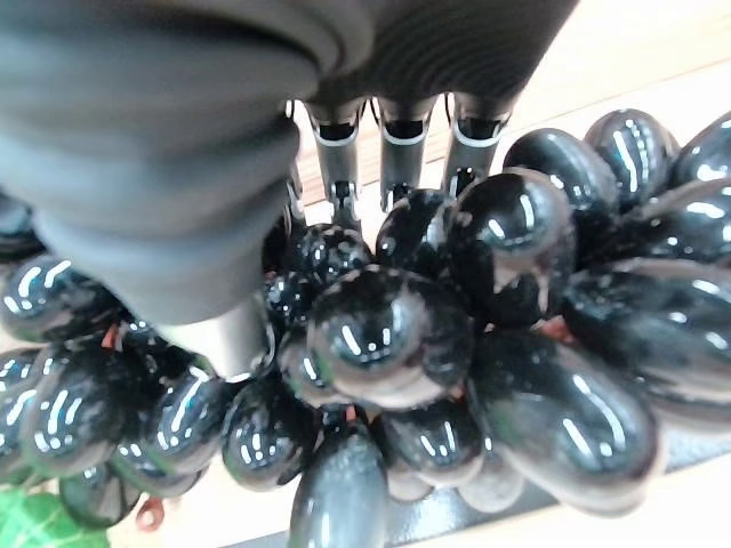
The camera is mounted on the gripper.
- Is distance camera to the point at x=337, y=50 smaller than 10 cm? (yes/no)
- yes
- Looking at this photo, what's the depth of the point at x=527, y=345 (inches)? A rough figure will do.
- Somewhere near 3 in.
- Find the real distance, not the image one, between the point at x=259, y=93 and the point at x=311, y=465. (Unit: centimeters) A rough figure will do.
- It's about 7 cm.
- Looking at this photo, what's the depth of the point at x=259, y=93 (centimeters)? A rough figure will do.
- Close to 5 cm.
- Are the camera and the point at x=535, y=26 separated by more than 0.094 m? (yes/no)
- no
